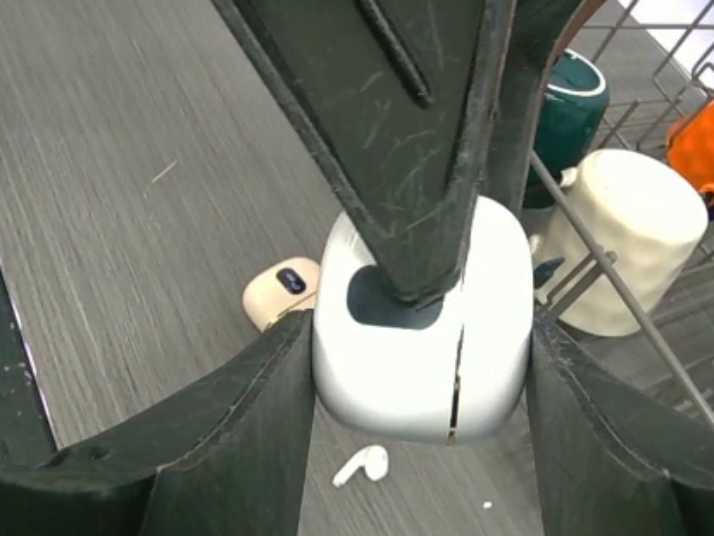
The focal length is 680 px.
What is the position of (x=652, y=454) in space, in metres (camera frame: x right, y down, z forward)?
(0.032, 0.020, 0.070)

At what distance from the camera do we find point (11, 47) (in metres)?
0.450

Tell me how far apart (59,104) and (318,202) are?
0.557 feet

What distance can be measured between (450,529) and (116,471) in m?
0.325

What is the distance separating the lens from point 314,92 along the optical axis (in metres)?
0.126

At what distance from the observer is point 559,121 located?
0.401 m

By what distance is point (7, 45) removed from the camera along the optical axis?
45.0 centimetres

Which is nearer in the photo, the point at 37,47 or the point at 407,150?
the point at 407,150

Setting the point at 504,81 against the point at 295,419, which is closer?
the point at 295,419

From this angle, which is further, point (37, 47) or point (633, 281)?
point (37, 47)

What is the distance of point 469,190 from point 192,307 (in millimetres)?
292

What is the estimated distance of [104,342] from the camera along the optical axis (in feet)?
1.188

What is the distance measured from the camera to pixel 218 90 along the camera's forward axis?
0.485 m

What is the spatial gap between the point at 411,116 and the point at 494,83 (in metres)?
0.016

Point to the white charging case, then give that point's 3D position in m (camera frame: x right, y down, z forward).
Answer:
[423,340], at (0.013, 0.014, 0.128)

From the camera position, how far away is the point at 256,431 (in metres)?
0.095

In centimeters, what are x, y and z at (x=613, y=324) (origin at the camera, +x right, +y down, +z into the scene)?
(15.5, 3.4, 39.5)

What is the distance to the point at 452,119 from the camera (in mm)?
120

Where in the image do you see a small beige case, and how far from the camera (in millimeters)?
(285,292), 383 millimeters
